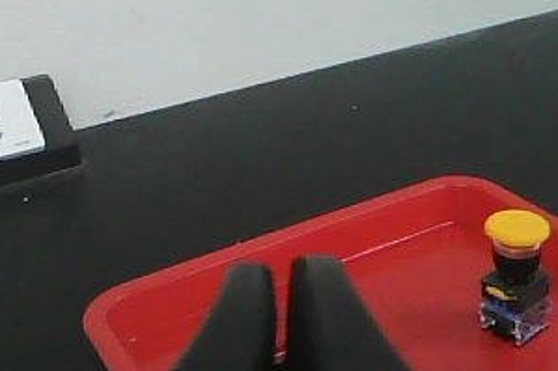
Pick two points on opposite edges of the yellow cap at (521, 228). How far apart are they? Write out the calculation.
Physical size ≈ 3.9 cm
Edges: (484, 228), (549, 228)
Apparent size = 549 − 484 = 65 px
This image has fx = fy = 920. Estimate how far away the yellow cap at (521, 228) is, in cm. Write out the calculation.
Depth = focal length × physical size / apparent size = 920 × 3.9 / 65 = 55.2 cm
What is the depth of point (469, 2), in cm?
117.2
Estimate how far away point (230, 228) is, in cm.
74.6
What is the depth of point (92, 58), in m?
0.951
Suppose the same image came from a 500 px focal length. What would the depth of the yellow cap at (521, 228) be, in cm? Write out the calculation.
Depth = focal length × physical size / apparent size = 500 × 3.9 / 65 = 30.0 cm
